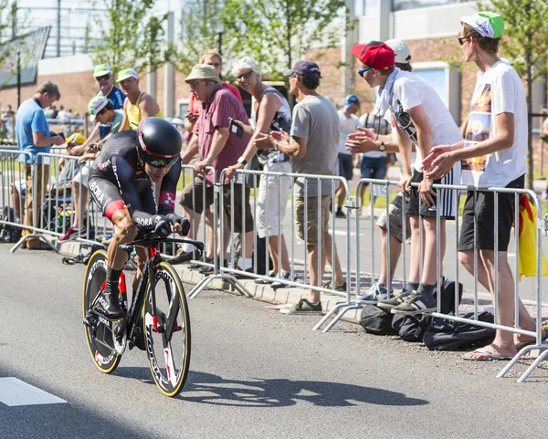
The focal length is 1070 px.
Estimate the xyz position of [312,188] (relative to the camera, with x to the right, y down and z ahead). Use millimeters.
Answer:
(335, -268, 9234)

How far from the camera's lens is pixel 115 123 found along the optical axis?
12.3 metres

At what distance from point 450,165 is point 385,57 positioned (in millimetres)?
1147

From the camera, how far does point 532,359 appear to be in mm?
7172

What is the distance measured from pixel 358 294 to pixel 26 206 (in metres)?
6.14

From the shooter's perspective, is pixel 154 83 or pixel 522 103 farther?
pixel 154 83

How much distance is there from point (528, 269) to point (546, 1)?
42.8 ft

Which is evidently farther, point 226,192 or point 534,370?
point 226,192

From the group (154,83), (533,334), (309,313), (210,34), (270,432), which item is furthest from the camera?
(154,83)

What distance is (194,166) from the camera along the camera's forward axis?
34.4ft

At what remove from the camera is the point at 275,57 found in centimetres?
2781

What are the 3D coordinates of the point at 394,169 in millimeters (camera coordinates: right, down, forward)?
(3667, -1534, 32625)

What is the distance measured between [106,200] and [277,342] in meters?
1.99

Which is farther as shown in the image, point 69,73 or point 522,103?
point 69,73

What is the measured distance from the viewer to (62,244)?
13109 mm

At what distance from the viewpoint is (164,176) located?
6.54m

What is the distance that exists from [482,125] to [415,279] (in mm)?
1446

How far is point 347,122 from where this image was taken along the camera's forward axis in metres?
18.9

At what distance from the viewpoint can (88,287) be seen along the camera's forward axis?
7008 millimetres

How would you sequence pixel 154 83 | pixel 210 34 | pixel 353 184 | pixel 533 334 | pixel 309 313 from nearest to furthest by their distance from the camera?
pixel 533 334 → pixel 309 313 → pixel 353 184 → pixel 210 34 → pixel 154 83

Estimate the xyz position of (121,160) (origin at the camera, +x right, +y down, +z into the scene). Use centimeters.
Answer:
(-91, -35, 635)

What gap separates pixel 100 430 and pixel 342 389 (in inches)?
63.6

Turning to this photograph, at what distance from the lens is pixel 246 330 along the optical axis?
26.9 ft
